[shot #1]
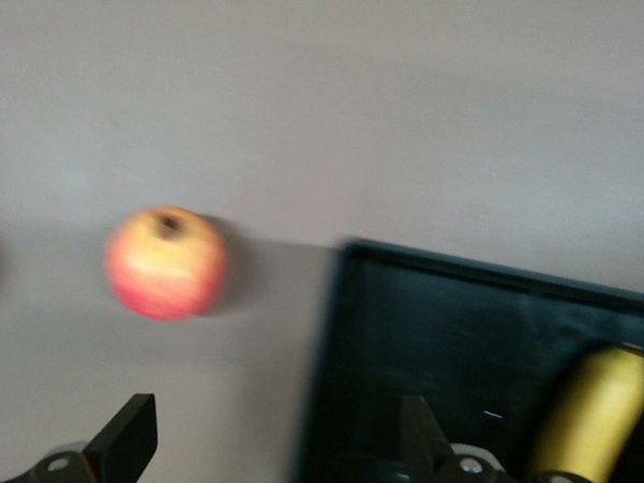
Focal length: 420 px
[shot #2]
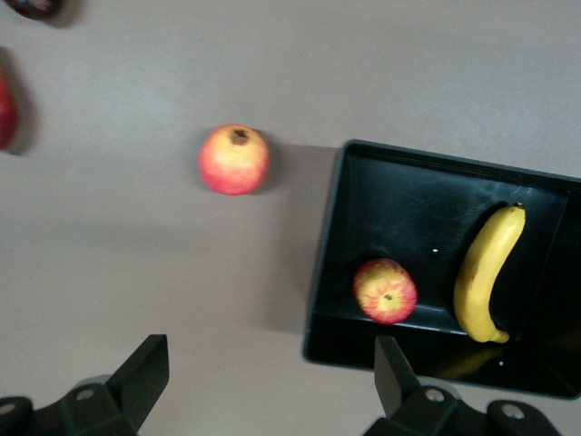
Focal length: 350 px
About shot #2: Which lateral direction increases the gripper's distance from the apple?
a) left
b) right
a

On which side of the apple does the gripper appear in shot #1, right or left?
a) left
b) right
b

